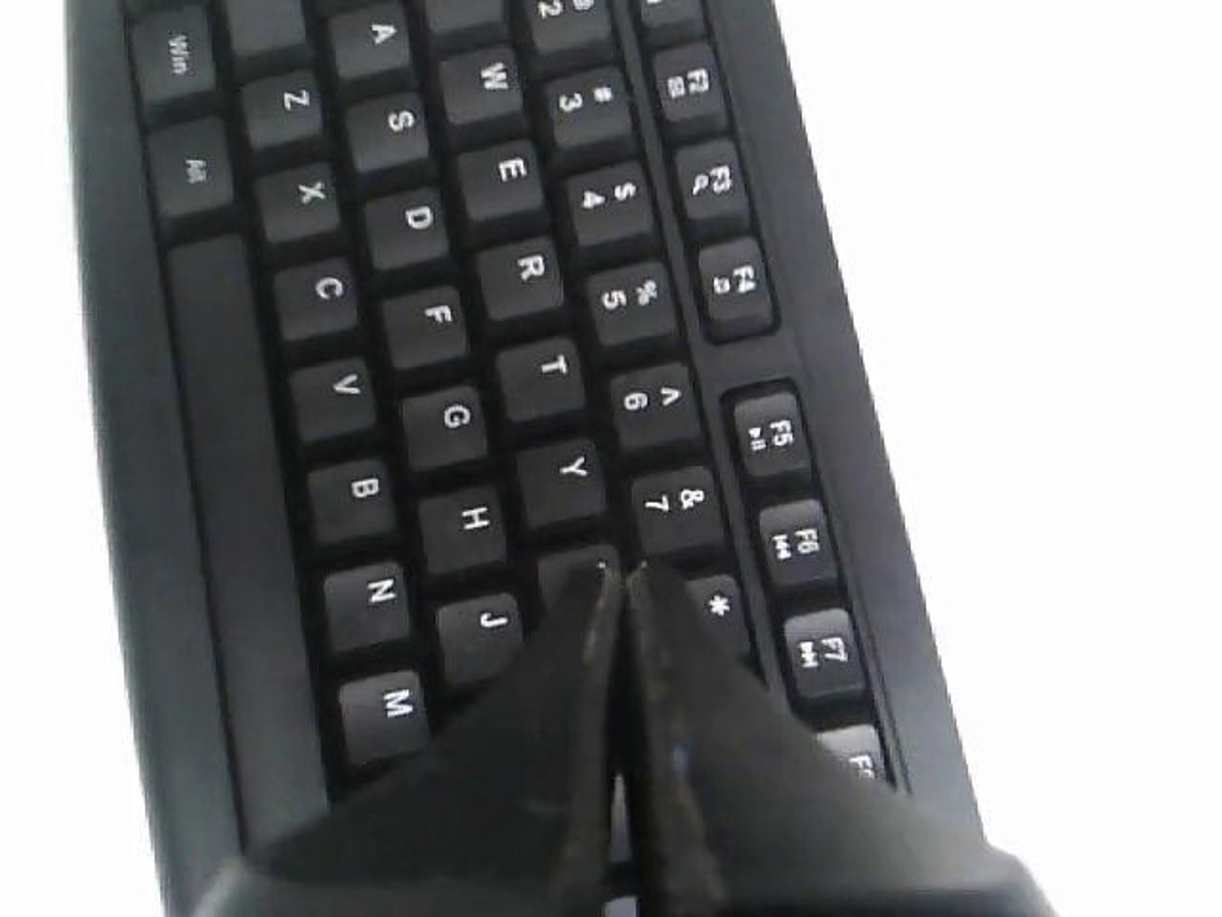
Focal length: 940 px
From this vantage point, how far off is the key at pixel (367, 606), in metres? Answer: Approximately 0.16 metres
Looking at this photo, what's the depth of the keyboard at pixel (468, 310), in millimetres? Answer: Approximately 172 millimetres
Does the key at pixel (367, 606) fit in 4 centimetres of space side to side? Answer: Yes
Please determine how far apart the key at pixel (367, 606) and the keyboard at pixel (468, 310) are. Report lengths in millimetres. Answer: Approximately 56 millimetres
